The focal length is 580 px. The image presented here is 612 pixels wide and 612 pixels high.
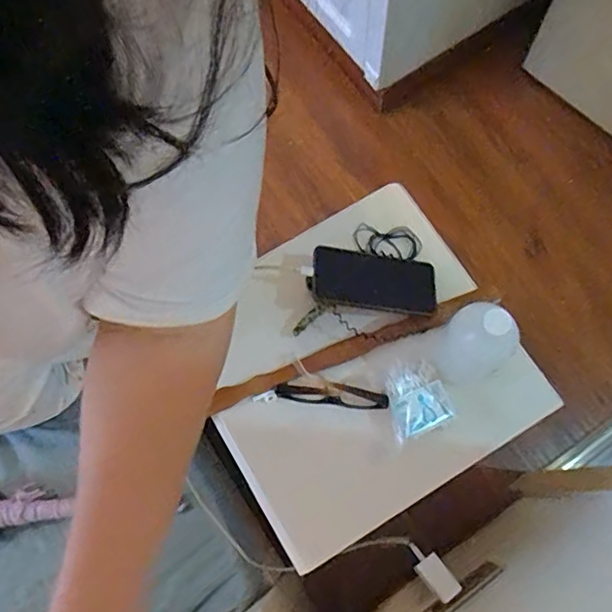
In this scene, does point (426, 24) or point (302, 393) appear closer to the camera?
point (302, 393)

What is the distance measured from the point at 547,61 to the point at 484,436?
3.300ft

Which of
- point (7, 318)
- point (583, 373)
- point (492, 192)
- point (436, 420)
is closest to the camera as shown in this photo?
point (7, 318)

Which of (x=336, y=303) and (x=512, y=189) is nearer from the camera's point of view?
(x=336, y=303)

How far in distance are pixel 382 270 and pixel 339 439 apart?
226 mm

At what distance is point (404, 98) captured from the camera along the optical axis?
55.84 inches

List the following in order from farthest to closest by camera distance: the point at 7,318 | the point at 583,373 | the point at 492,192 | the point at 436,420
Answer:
the point at 492,192 > the point at 583,373 > the point at 436,420 > the point at 7,318

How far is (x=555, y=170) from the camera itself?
4.490ft

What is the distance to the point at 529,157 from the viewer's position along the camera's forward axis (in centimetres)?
139.7

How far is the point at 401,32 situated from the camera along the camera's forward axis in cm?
131.7

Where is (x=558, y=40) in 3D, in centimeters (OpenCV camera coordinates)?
(55.8, -58.8, 128.1)

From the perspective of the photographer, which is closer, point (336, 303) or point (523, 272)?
point (336, 303)

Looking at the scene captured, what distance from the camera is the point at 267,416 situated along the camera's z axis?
732 millimetres

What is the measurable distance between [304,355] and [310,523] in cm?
20.5

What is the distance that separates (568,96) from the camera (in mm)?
1343

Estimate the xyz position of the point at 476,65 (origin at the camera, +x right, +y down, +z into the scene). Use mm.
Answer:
(412, -582, 1401)

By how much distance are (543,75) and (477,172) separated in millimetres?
259

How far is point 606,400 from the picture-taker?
1.23 meters

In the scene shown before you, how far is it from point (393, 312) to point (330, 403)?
14.0cm

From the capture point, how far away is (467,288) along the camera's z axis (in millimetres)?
747

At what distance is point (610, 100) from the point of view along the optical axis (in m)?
1.30

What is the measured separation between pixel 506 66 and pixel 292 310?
99.8 cm

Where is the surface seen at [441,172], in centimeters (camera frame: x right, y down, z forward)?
(33.2, -32.9, 142.2)
